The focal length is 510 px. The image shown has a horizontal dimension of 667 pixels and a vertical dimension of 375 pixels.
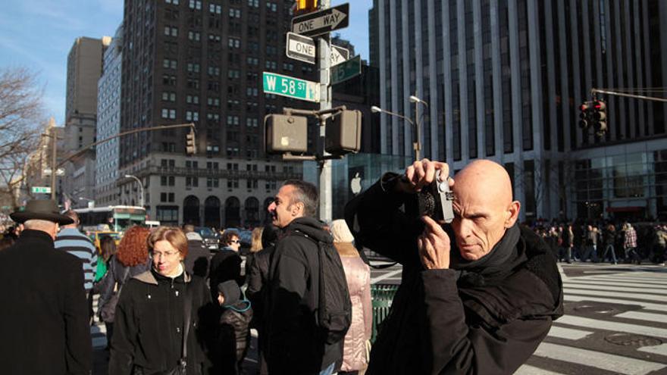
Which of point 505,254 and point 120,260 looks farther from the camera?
point 120,260

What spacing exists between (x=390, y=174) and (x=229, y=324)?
2.62 meters

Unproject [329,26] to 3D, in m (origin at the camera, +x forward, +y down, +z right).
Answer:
(5.79, -1.83, -0.05)

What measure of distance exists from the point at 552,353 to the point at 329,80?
4.56 metres

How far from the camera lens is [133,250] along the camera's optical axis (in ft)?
19.6

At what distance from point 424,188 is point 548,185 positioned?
184ft

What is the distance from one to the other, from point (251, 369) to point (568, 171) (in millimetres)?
52074

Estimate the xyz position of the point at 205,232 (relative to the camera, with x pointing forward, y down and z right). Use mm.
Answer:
(36750, 3229, -9276)

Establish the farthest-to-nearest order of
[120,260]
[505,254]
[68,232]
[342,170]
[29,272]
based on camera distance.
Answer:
[342,170] > [68,232] > [120,260] > [29,272] > [505,254]

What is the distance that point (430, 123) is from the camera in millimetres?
64750

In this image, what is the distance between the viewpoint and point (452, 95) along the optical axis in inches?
2453

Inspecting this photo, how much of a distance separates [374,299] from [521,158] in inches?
2072

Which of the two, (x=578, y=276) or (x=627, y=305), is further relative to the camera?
(x=578, y=276)

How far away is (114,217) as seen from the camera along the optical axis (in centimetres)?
4369

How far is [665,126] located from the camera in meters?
62.7

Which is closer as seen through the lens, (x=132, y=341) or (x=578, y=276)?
(x=132, y=341)

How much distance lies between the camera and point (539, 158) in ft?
173

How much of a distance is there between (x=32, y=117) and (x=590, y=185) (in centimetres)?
4790

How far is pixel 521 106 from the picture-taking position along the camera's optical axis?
180ft

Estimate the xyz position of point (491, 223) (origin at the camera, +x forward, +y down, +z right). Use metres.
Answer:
(1.82, 0.13, 0.56)

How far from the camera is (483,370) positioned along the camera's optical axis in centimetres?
162

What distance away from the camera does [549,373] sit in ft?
19.1

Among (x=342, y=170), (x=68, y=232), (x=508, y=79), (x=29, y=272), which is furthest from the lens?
(x=508, y=79)
